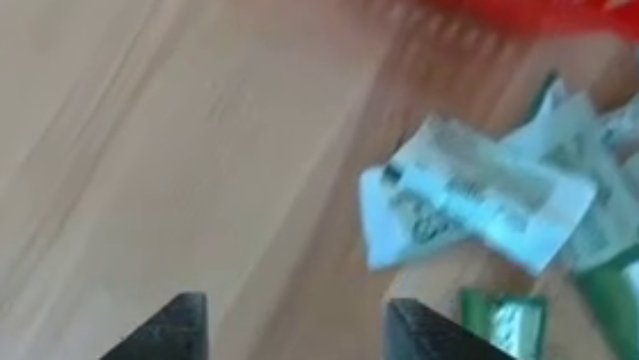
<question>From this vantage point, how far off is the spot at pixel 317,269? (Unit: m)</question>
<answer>The camera is 0.263 m from the spot at pixel 317,269.</answer>
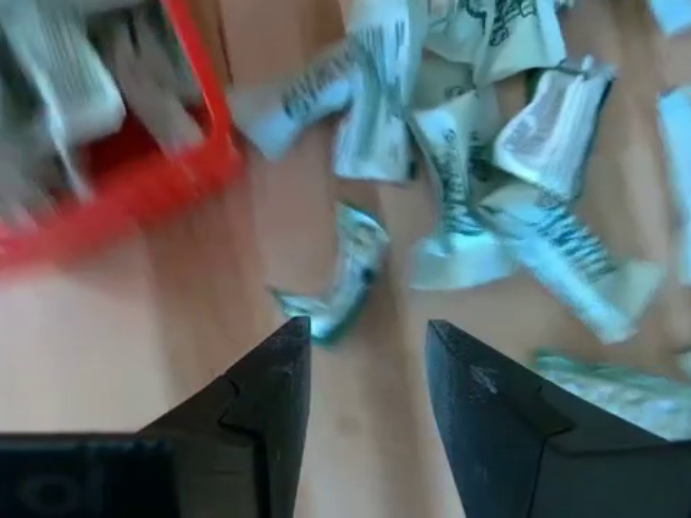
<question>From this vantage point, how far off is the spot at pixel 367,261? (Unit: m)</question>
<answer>The camera is 0.145 m from the spot at pixel 367,261.</answer>
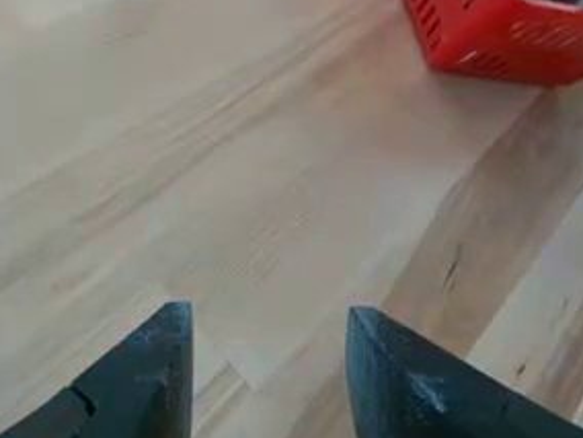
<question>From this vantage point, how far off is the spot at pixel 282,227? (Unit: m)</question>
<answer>The camera is 0.226 m from the spot at pixel 282,227.</answer>
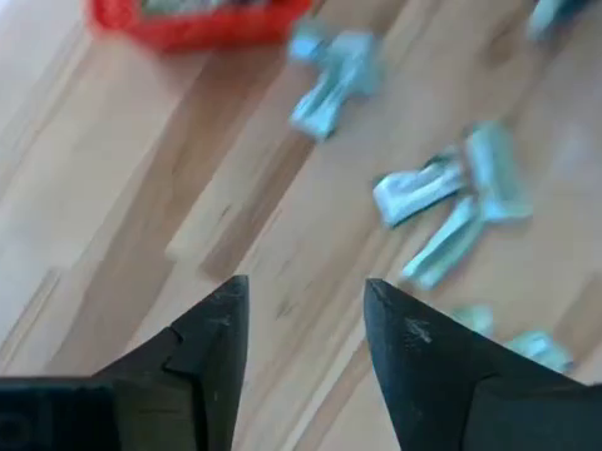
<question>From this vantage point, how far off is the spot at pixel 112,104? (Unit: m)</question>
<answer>The camera is 0.253 m from the spot at pixel 112,104.</answer>
